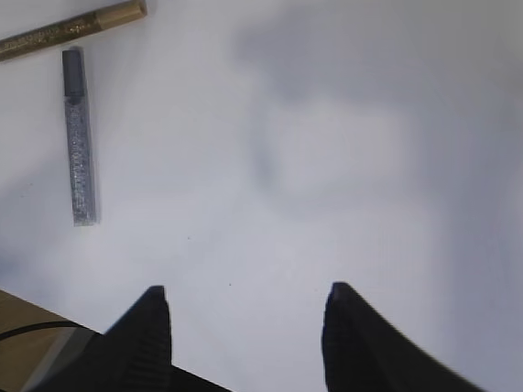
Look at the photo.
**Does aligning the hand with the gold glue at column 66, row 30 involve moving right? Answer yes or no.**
No

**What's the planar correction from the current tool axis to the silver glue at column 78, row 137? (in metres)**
left by 0.12, down by 0.02

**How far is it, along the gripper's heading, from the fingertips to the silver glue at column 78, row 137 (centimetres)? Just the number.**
23

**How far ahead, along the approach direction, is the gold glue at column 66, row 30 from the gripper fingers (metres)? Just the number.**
0.25

